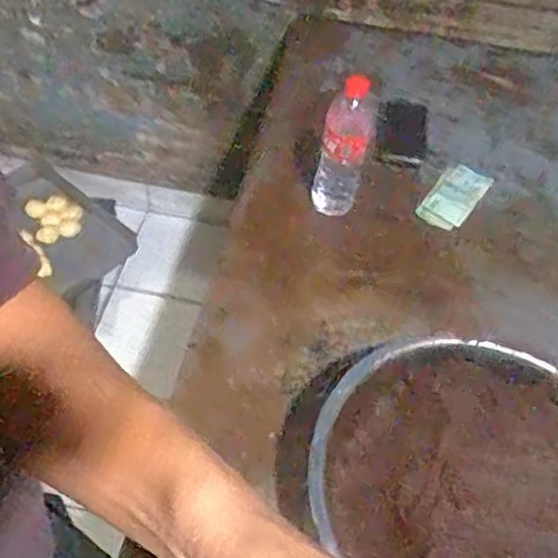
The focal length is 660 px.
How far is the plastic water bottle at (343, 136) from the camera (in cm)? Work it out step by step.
Edge pixels: (360, 74), (330, 217)
True span ≈ 22.0 cm
Apparent span = √((360 - 330)² + (217 - 74)²) = 146 px
Depth = focal length · true span / apparent span = 660 · 22.0 / 146 = 99.5 cm
